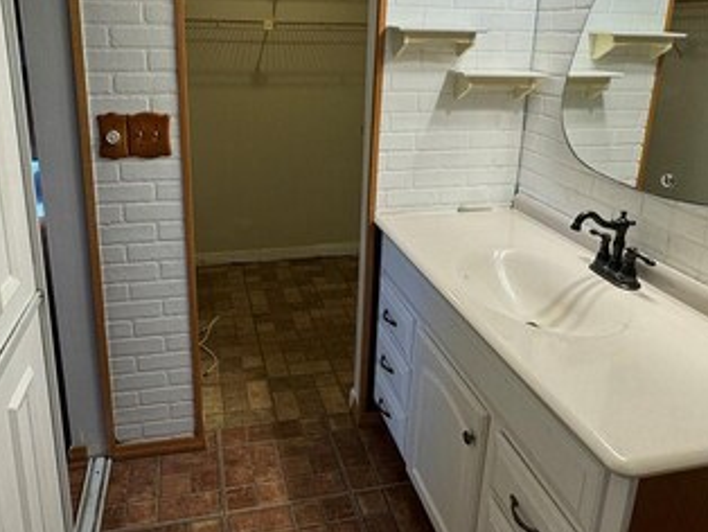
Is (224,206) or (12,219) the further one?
(224,206)

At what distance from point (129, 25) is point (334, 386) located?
1.68 metres

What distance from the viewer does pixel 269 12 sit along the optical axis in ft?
10.6

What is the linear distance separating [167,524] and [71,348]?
64cm

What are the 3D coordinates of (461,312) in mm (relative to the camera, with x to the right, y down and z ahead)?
(249, 98, 1419)

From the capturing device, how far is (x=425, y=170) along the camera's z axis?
2042mm

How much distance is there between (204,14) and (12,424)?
266cm

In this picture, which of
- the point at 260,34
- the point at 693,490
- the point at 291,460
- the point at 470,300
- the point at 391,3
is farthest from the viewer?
the point at 260,34

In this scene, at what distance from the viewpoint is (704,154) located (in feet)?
4.65

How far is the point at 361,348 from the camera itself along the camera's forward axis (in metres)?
2.30

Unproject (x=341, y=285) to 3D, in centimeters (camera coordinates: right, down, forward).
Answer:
(-9, 9, 358)

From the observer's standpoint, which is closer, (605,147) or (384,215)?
(605,147)

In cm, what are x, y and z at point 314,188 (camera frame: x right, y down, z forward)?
(-27, -54, 381)

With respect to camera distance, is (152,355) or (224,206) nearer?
(152,355)

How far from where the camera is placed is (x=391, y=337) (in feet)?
6.69

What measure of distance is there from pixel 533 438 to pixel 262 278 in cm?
259

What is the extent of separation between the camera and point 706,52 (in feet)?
4.54

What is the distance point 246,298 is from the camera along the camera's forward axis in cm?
337

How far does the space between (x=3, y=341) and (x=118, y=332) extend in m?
0.93

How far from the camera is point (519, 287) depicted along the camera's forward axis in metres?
1.77

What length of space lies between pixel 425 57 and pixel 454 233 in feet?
1.94

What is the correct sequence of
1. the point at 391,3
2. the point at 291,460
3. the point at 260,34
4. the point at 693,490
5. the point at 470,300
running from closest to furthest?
the point at 693,490 < the point at 470,300 < the point at 391,3 < the point at 291,460 < the point at 260,34

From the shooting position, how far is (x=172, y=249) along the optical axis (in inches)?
75.5
